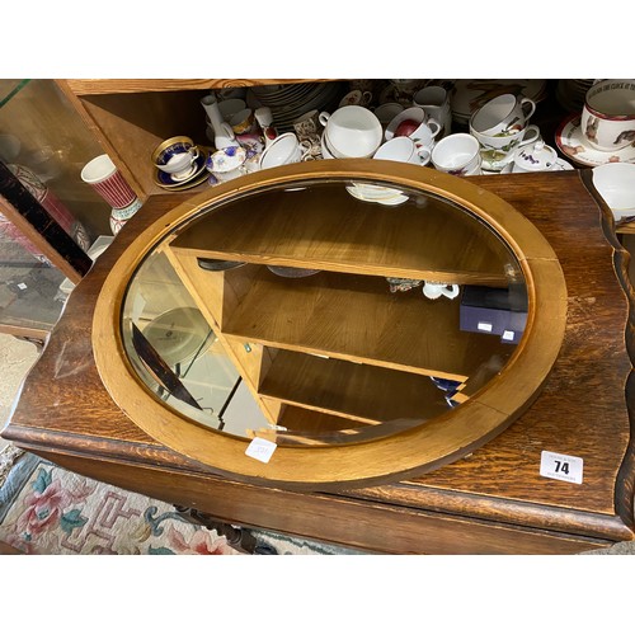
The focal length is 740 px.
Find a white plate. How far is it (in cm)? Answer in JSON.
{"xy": [488, 92], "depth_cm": 119.2}
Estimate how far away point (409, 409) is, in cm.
84.3
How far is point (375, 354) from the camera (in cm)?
91.9
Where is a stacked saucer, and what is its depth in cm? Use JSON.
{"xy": [295, 100], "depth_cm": 125.3}
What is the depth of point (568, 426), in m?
0.786
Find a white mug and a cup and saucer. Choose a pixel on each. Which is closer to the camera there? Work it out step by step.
White mug: at (503, 146), depth: about 113.9 cm
Cup and saucer: at (183, 178), depth: about 130.1 cm
Comparison: 113.9 < 130.1
Closer to the camera: white mug
